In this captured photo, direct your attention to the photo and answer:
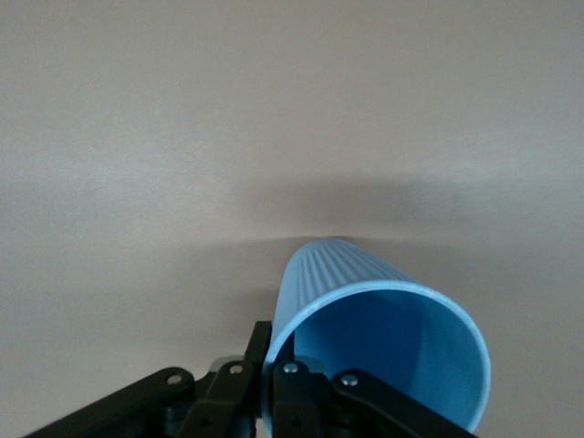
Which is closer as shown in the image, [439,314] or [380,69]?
[439,314]

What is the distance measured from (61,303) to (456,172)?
0.915ft

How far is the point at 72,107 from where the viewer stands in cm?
22.1

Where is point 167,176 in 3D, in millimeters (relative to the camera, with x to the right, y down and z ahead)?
(-83, -30, 229)

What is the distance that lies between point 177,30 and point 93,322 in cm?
19.8

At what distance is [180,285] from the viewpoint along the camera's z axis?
0.775 ft

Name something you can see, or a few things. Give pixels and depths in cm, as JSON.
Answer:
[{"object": "cup", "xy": [383, 337], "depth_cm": 19.2}]

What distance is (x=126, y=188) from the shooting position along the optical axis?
0.228 metres

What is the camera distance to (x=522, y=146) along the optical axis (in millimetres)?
239

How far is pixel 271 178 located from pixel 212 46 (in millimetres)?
91

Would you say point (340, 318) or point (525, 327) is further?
point (525, 327)

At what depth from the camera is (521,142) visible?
0.239 meters

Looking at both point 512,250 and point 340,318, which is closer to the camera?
point 340,318

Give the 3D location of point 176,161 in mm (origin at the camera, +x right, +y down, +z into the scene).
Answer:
(-76, -39, 228)

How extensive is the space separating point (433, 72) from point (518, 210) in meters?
0.111

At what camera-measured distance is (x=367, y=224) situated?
0.784ft

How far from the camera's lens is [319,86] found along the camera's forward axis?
8.99 inches

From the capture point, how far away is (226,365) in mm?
121
